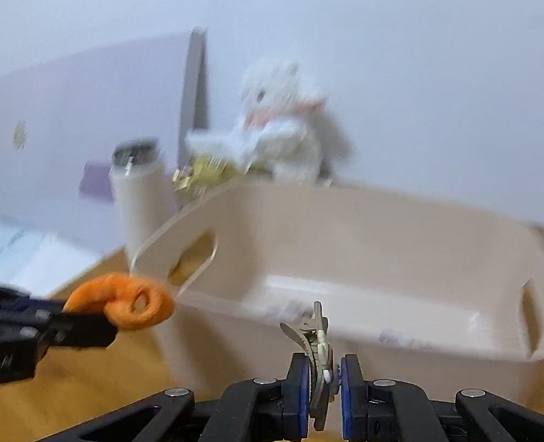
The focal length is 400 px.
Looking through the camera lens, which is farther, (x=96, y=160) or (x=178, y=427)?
(x=96, y=160)

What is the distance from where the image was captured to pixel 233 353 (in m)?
0.244

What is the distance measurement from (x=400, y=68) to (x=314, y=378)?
59.7 centimetres

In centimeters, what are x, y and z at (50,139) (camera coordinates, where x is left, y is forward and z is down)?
(63.0, 101.2, -24.5)

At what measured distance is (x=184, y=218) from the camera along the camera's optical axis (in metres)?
0.340

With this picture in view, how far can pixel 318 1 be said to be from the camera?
620 mm

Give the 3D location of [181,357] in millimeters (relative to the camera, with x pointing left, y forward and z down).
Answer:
(67, 276, 96)

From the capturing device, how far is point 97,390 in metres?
0.312

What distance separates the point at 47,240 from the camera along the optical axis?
111.4 cm

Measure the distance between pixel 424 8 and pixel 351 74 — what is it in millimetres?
168

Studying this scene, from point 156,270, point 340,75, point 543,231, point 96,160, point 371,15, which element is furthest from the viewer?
point 96,160

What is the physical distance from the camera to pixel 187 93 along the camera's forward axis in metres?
0.764

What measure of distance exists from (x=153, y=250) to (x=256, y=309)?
0.149 metres

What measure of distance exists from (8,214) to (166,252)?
1.287 meters

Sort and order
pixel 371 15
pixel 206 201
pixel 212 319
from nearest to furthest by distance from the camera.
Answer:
pixel 212 319, pixel 206 201, pixel 371 15

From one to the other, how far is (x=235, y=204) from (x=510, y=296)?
277mm

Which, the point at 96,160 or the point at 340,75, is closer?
the point at 340,75

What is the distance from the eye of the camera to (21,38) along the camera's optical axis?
1.095 meters

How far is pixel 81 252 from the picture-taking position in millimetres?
1027

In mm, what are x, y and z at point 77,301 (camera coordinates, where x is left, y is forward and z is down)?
(99, 185, 37)

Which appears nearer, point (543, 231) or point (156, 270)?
point (156, 270)

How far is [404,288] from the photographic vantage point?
1.288 feet

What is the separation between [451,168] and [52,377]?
629mm
